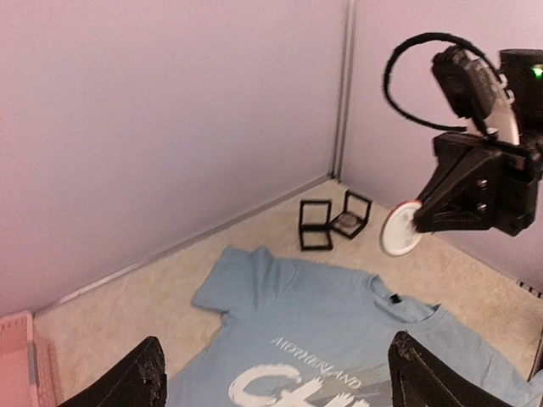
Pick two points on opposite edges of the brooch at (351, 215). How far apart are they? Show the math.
Real size ≈ 7.0 cm
Edge pixels: (342, 211), (367, 223)
Size in pixels = √((367 − 342)² + (223 − 211)²) = 28 px
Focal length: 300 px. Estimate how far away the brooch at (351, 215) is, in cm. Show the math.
Distance from the camera = focal length × real size ÷ size in pixels = 300 × 7.0 ÷ 28 = 75.0 cm
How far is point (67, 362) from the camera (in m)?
0.374
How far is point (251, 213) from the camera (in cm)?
74.5
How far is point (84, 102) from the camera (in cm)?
39.8
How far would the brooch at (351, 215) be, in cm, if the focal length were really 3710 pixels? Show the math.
Distance from the camera = focal length × real size ÷ size in pixels = 3710 × 7.0 ÷ 28 = 927.5 cm
